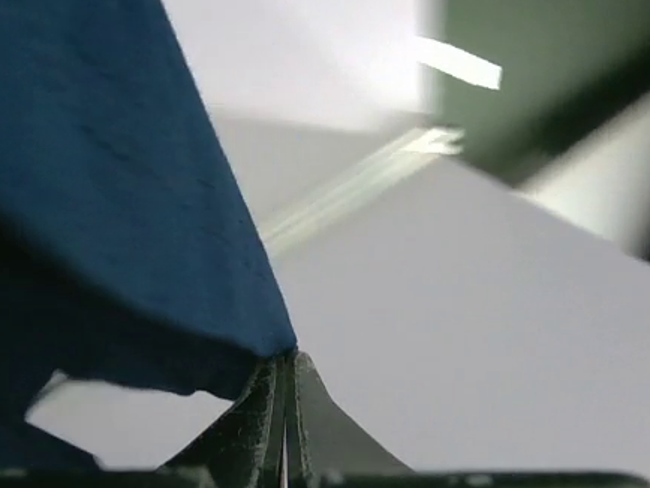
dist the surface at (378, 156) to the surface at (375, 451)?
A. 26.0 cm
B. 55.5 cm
B

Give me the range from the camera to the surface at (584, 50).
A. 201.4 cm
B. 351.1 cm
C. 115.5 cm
C

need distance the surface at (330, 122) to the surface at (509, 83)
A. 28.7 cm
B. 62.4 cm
B

